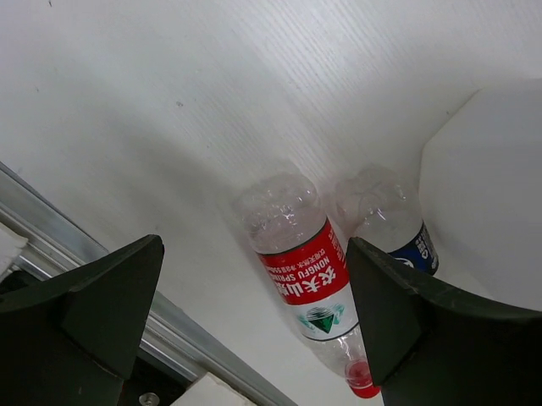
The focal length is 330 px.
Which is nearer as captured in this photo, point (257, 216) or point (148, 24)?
point (148, 24)

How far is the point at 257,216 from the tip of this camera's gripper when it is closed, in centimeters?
13.1

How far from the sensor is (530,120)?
0.665 ft

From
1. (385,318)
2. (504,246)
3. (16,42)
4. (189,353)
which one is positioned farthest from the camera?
(189,353)

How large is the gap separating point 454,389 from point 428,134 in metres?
0.253

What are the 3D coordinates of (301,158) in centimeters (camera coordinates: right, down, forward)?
(3.0, -4.0, 27.6)

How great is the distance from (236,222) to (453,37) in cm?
22.6

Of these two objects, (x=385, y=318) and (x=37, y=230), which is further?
(x=37, y=230)

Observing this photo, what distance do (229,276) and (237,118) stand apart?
0.140m

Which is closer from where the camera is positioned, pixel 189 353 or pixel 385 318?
pixel 385 318

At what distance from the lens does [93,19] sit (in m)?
0.229

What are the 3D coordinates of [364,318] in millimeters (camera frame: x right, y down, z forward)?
(37, 42, 123)

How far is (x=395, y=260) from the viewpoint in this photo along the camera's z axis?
111 millimetres

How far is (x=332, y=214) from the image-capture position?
294 mm

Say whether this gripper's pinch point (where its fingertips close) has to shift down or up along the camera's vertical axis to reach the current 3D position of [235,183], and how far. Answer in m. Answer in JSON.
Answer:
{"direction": "up", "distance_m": 0.036}

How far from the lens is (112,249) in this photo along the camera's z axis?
286mm

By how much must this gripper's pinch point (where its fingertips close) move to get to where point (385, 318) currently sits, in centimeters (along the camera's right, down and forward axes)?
(4.2, 1.8, -4.8)

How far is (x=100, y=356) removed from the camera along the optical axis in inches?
3.84

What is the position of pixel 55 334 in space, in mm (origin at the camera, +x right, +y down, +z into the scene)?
(-49, 30, 77)

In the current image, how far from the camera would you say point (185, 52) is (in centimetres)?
24.2

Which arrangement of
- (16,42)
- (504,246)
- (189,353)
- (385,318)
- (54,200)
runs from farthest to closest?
(189,353)
(54,200)
(16,42)
(504,246)
(385,318)

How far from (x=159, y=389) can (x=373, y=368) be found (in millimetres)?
295

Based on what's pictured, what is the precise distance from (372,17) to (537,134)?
137 mm

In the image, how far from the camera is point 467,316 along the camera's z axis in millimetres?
61

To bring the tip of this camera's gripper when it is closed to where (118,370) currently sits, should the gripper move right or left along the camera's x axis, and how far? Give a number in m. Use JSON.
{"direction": "left", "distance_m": 0.043}

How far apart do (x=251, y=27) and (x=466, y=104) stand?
7.21 inches

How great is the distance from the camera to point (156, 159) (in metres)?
0.265
